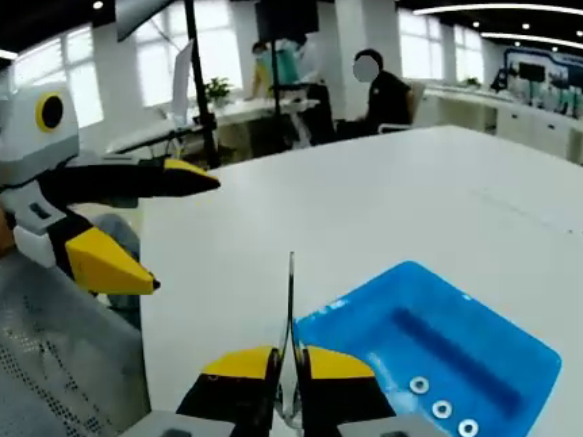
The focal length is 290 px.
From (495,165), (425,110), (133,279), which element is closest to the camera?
(133,279)

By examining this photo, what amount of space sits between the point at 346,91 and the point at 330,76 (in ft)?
1.444

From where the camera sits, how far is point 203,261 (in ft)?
1.167

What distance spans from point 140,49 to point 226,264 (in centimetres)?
398.6

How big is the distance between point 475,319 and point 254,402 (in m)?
0.189

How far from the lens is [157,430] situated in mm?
47

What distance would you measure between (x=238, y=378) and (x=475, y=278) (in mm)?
298

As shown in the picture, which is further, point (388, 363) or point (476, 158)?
point (476, 158)

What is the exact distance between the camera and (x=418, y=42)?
4.029 metres

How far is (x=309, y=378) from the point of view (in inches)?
3.19

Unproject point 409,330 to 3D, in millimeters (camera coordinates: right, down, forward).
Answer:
(104, 100, 224)

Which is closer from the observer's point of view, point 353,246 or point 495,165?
point 353,246

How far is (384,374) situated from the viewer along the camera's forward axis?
7.55 inches

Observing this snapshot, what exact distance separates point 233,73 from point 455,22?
15.373 feet

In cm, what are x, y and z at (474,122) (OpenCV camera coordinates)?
(217.0, -111.5, 274.7)

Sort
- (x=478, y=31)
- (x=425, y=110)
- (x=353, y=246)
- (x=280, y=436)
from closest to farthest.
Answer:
1. (x=280, y=436)
2. (x=353, y=246)
3. (x=425, y=110)
4. (x=478, y=31)

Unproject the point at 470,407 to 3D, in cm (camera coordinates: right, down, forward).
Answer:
(13.1, 14.0, 14.5)

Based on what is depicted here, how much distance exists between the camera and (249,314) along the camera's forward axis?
27.0cm

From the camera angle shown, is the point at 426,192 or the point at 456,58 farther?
the point at 456,58

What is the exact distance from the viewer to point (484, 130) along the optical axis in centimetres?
286.0

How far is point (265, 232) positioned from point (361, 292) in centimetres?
22.0

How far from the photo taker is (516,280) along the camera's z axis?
9.90 inches

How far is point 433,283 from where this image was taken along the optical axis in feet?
0.688
